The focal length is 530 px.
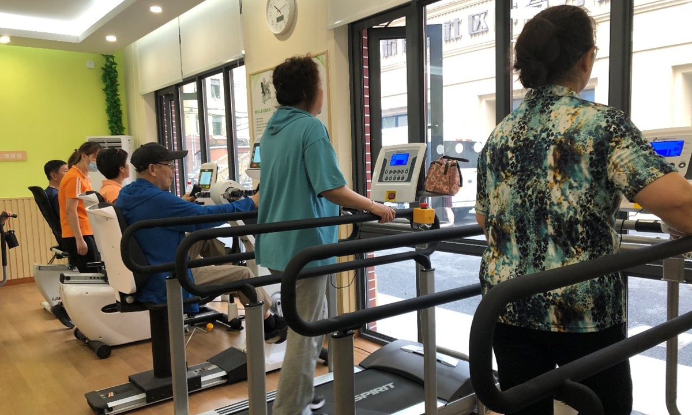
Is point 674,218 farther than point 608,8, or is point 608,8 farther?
point 608,8

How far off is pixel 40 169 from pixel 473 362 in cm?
773

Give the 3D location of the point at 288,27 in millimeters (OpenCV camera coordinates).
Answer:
(-476, -1492, 4371)

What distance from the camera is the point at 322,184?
80.8 inches

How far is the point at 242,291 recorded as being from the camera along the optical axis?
1.96 m

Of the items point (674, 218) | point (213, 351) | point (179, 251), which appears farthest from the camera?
point (213, 351)

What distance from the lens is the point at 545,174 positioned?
3.67 feet

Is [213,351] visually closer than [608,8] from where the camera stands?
No

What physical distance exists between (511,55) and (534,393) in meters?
0.83

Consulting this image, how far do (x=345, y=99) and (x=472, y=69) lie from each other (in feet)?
3.42

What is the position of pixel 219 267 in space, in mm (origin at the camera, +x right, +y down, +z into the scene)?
(-845, 402, 3516)

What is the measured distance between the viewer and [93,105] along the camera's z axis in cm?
766

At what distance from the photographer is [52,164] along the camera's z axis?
17.4 feet

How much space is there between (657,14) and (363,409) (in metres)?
2.30

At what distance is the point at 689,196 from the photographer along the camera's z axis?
100cm

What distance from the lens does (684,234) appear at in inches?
44.1

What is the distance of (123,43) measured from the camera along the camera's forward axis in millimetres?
6980

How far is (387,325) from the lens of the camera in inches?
169

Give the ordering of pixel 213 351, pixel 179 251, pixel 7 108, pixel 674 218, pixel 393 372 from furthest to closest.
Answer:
pixel 7 108, pixel 213 351, pixel 393 372, pixel 179 251, pixel 674 218

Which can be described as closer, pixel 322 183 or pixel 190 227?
pixel 322 183

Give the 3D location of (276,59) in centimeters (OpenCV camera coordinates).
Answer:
(-60, -128, 457)

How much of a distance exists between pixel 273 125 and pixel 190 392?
1836 millimetres

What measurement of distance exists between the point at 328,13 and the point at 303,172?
2.28 metres
